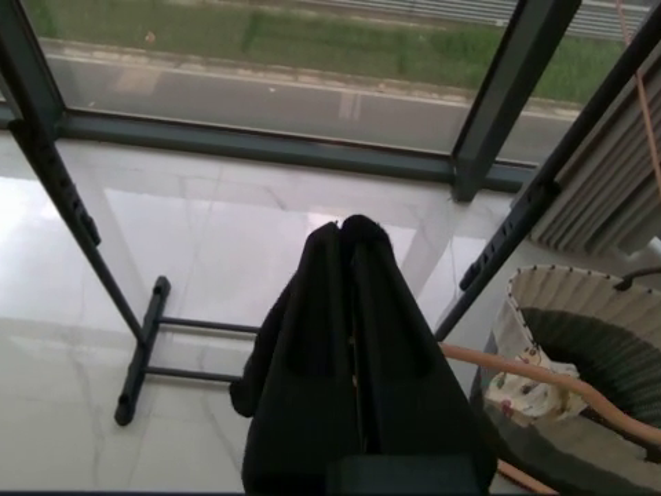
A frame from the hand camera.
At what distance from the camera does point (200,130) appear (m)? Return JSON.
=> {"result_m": 1.6}
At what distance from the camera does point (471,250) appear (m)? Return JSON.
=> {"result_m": 1.5}
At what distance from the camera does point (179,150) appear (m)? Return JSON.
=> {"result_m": 1.6}
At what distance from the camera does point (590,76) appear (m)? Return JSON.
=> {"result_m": 1.4}
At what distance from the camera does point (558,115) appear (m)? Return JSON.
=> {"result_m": 1.5}
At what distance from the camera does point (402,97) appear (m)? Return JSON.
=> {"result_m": 1.5}
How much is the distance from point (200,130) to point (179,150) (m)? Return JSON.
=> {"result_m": 0.1}
